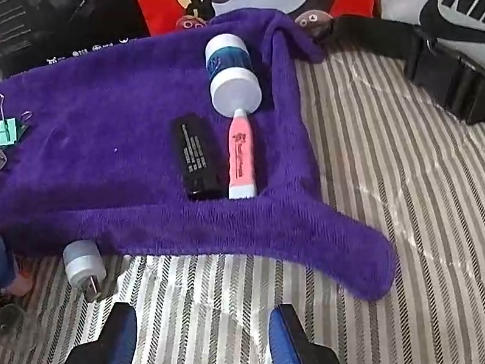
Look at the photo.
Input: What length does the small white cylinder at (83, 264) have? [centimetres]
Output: Somewhere around 3.6 centimetres.
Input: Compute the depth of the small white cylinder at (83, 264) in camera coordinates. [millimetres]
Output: 201 millimetres from the camera.
